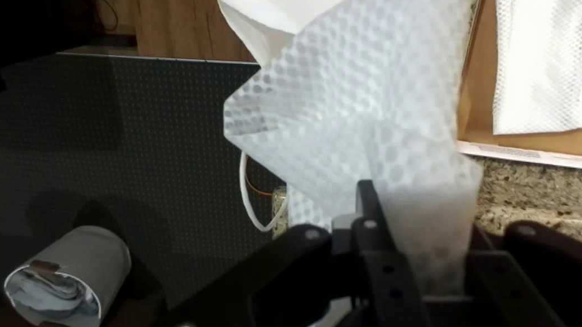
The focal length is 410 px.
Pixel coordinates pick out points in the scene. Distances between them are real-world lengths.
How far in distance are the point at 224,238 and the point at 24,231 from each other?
99.4 cm

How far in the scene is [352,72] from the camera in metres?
0.164

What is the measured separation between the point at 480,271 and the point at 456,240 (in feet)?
0.080

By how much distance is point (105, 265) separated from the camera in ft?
5.953

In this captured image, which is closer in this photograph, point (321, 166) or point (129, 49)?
point (321, 166)

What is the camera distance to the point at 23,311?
5.888ft

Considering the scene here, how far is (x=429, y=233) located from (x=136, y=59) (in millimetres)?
1639

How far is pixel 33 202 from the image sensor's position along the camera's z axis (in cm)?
196.3

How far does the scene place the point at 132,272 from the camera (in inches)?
80.59

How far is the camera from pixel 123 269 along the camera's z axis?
1.948m

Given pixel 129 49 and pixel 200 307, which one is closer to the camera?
pixel 200 307

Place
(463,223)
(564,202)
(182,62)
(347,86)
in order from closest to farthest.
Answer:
1. (463,223)
2. (347,86)
3. (564,202)
4. (182,62)

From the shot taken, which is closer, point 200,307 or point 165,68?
point 200,307

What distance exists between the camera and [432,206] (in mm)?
127

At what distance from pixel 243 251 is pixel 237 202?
0.859 feet

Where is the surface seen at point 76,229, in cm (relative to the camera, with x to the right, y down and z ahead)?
(-97.6, 30.4, 193.6)

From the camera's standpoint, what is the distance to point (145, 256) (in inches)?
78.19

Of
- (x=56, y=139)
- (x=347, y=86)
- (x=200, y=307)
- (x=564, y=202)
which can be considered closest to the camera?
(x=200, y=307)

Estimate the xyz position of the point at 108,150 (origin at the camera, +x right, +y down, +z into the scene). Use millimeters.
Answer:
(-764, -52, 1778)

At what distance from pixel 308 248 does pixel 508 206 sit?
0.558 meters

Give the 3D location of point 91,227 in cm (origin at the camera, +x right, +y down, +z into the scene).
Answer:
(-91.7, 29.6, 195.1)

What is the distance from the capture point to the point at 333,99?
17.3 cm

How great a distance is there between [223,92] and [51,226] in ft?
3.702
